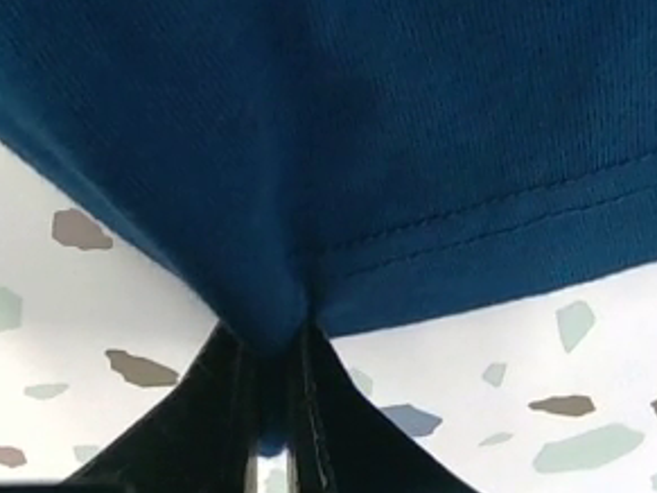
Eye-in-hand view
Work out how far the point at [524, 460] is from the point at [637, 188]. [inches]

~3.4 inches

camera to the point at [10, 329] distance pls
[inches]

Its depth is about 5.8 inches.

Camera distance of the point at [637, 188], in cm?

12.8 centimeters or so.

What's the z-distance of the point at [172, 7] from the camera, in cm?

10.0 centimeters from the camera.

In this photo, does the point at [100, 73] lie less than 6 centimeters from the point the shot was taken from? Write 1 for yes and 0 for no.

0

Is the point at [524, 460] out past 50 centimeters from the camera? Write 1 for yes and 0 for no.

0

